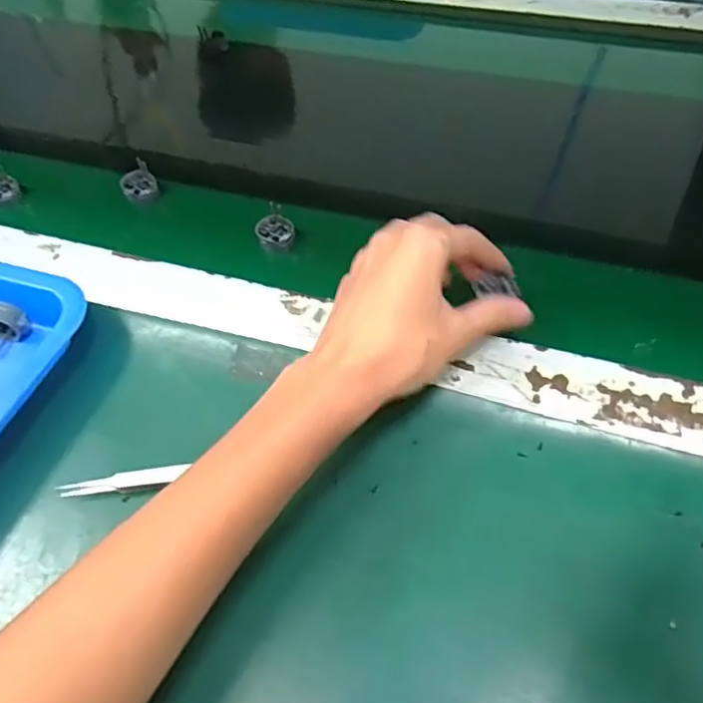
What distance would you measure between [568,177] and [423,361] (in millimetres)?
1022

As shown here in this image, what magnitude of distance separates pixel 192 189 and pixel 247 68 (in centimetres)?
73.1

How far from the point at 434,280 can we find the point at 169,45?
114.1 centimetres

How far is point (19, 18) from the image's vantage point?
3.917ft

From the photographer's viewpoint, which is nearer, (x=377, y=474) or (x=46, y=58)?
(x=377, y=474)

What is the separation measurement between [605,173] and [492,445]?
3.250 feet

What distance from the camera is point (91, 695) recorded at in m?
0.232

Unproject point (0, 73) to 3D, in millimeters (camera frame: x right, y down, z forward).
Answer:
(-630, -504, 1199)

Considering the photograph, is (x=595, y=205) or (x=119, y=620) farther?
(x=595, y=205)

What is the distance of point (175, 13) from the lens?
46.96 inches

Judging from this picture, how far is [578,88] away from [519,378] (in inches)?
36.88

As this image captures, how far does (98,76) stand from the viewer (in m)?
1.396

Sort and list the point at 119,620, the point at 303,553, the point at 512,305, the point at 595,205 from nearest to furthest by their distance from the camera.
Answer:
1. the point at 119,620
2. the point at 303,553
3. the point at 512,305
4. the point at 595,205

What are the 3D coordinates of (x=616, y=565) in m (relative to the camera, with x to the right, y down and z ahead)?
(0.131, 0.105, 0.302)

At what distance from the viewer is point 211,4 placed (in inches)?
45.38

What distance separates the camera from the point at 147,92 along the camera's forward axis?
1.339 m

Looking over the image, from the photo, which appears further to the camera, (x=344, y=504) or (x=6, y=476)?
(x=6, y=476)

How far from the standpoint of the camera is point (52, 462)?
1.274 ft

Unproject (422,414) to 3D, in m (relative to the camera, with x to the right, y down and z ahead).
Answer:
(0.041, 0.036, 0.361)

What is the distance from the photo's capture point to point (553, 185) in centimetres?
122.1

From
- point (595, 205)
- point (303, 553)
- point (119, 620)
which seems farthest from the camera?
point (595, 205)

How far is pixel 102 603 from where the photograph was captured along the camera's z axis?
24.8 cm

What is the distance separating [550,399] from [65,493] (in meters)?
0.276
